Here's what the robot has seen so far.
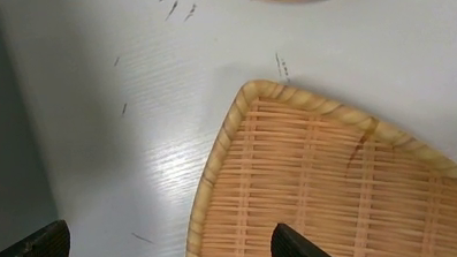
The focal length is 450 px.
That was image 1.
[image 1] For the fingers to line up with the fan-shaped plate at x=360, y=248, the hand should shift 117 millimetres right.
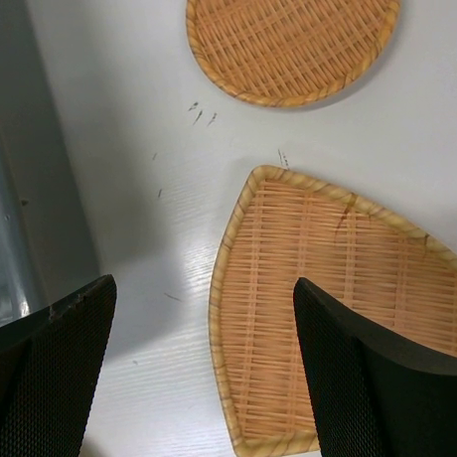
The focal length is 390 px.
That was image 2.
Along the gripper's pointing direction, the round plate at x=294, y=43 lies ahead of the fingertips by 259 millimetres.
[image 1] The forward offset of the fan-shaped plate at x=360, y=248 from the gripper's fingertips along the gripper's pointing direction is 69 millimetres.
